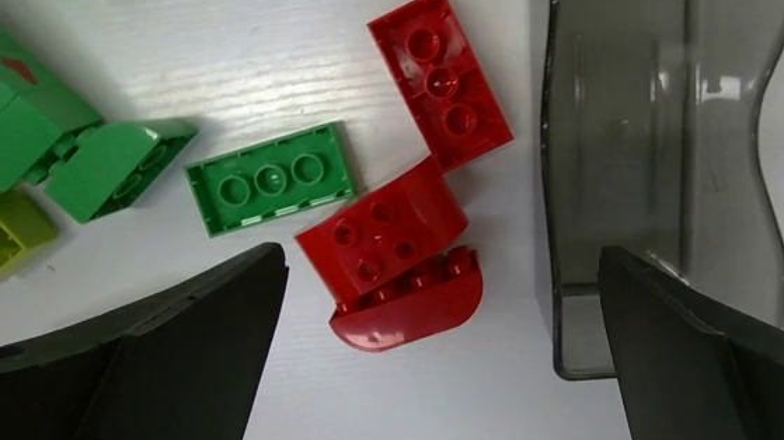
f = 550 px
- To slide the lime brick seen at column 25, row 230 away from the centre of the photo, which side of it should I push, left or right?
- Right
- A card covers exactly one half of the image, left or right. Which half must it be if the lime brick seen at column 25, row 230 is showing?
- Right
